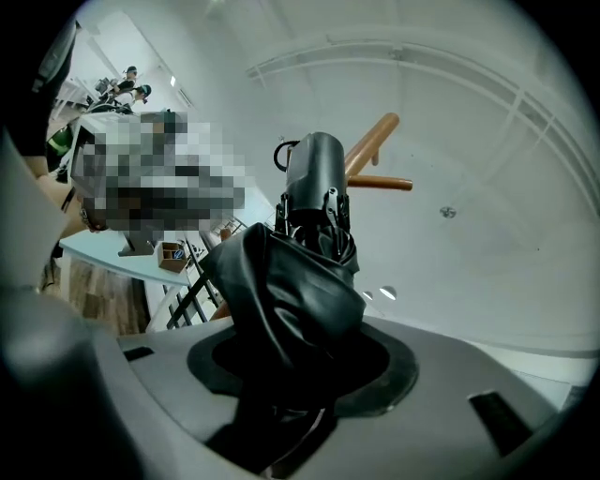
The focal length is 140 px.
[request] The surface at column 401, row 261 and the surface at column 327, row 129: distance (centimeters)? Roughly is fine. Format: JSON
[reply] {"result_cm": 392}
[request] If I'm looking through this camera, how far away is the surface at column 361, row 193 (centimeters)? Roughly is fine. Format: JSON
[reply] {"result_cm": 314}
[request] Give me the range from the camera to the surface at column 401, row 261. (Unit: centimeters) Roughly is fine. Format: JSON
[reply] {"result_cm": 365}
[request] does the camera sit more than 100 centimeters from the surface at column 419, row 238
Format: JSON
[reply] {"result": true}
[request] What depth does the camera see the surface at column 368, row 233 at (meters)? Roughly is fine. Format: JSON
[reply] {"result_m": 4.29}
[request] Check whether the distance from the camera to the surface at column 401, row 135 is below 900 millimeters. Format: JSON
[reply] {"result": false}
